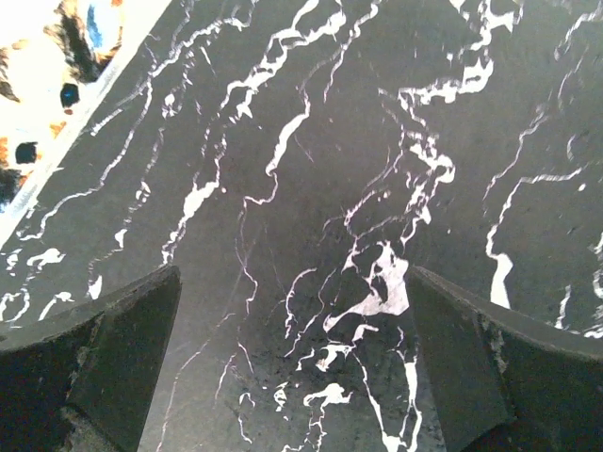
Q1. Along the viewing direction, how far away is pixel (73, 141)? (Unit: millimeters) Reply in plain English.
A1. From the lens, pixel (73, 141) is about 264 mm away.

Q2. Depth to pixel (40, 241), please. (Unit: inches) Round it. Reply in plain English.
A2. Pixel (40, 241) lies at roughly 9 in from the camera.

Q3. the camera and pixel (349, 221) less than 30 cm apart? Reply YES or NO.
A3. YES

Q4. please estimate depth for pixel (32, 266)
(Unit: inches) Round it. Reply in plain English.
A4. The range from the camera to pixel (32, 266) is 9 in.

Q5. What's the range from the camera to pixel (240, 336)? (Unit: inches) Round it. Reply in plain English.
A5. From the lens, pixel (240, 336) is about 8 in away.

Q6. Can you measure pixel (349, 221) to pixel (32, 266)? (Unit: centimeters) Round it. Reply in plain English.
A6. Between pixel (349, 221) and pixel (32, 266), the distance is 20 cm.

